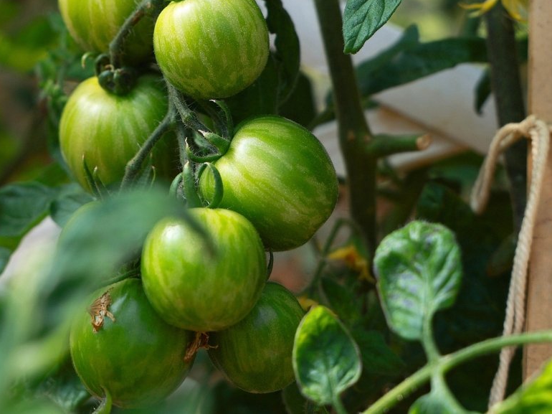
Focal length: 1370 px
How far does the camera sit from the rope tie around stake at x=527, y=223 (millimeters)? No need to be exact.
545 millimeters from the camera.

Tell which is farther away: the point at x=350, y=122 or the point at x=119, y=11.
The point at x=350, y=122, by depth.

Can you tell how far the cluster of green tomatoes is from the camera (millimeters)? No need to be exact.
499 millimeters from the camera.

camera to the point at x=224, y=48 distance pls
(in millimeters) No need to be exact.
It's about 494 millimeters away.

What's the depth of the point at x=221, y=64 in this frame (millimeters)? No need to be exact.
It's 496 millimeters away.

I need the actual distance from the point at x=119, y=11 to the rope tie around stake at x=527, y=223, not the on-screen one. (in millimeters) No need to be exact.
Best guess: 183 millimeters.

